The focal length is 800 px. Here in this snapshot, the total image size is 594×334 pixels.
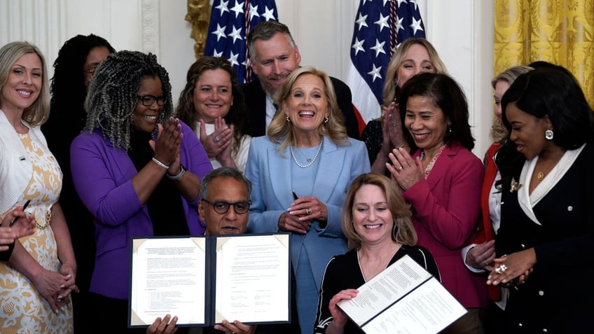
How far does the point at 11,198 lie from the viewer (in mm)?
3824

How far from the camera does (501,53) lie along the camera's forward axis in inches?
240

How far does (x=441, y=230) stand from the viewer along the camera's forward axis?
3.82m

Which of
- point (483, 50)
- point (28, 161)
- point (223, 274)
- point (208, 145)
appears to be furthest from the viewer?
point (483, 50)

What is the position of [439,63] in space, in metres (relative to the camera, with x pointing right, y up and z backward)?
(0.88, 0.64, -4.92)

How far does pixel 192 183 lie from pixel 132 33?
2.83m

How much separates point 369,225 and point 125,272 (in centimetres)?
121

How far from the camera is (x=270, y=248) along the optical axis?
133 inches

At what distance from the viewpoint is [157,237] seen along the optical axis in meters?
3.32

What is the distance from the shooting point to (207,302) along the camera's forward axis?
3291mm

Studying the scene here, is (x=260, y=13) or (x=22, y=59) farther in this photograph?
(x=260, y=13)

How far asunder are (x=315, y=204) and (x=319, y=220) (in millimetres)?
108

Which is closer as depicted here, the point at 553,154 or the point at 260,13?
the point at 553,154

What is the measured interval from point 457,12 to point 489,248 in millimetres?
3036

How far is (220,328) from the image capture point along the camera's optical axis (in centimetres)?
327

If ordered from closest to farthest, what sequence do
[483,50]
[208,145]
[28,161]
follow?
1. [28,161]
2. [208,145]
3. [483,50]

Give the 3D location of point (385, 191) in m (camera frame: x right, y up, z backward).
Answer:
(0.41, -0.11, -3.67)

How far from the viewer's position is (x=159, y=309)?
3285 mm

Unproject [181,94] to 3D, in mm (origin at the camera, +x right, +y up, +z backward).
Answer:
(-716, 448, -4961)

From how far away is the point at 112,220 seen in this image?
3.87 meters

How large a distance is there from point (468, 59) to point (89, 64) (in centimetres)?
305

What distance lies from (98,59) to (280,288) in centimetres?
212

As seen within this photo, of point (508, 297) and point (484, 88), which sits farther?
point (484, 88)
